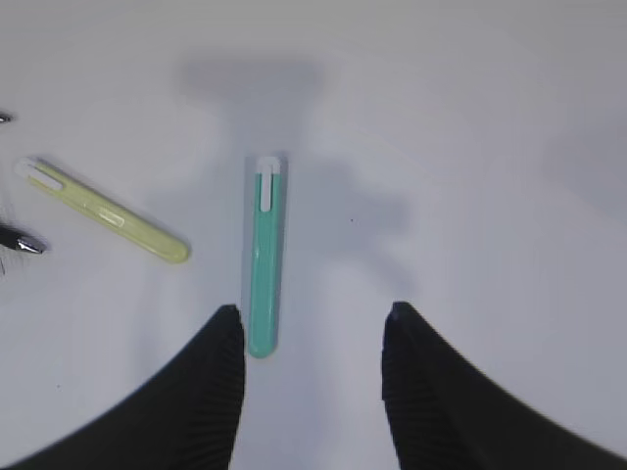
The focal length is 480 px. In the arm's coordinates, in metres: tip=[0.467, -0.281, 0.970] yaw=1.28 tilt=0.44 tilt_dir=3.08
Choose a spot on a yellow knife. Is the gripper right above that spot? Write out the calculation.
Yellow knife: at (103, 210)
Going straight down, the gripper lands at: (335, 256)
Offset right in the picture ≈ -0.150 m
Offset up in the picture ≈ 0.030 m
Picture right, in the arm's axes = (cos(yaw), sin(yaw)) = (cos(1.28), sin(1.28)) = (0.287, 0.958)
Picture up, in the arm's axes = (-sin(yaw), cos(yaw)) = (-0.958, 0.287)
Move = offset right * picture right + offset up * picture up = -0.150 * (0.287, 0.958) + 0.030 * (-0.958, 0.287) = (-0.072, -0.135) m
New position = tip + move = (0.467, -0.281) + (-0.072, -0.135) = (0.395, -0.416) m
Distance to move = sqrt((-0.072)^2 + (-0.135)^2) = 0.153 m
Lined up (within 0.02 m)? 0.153 >= 0.02, so no
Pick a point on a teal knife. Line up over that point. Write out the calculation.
Teal knife: at (265, 255)
Going straight down, the gripper lands at: (335, 256)
Offset right in the picture ≈ -0.043 m
Offset up in the picture ≈ 0.001 m
Picture right, in the arm's axes = (cos(yaw), sin(yaw)) = (cos(1.28), sin(1.28)) = (0.287, 0.958)
Picture up, in the arm's axes = (-sin(yaw), cos(yaw)) = (-0.958, 0.287)
Move = offset right * picture right + offset up * picture up = -0.043 * (0.287, 0.958) + 0.001 * (-0.958, 0.287) = (-0.013, -0.041) m
New position = tip + move = (0.467, -0.281) + (-0.013, -0.041) = (0.454, -0.322) m
Distance to move = sqrt((-0.013)^2 + (-0.041)^2) = 0.043 m
Lined up before the move (within 0.02 m)? 0.043 >= 0.02, so no
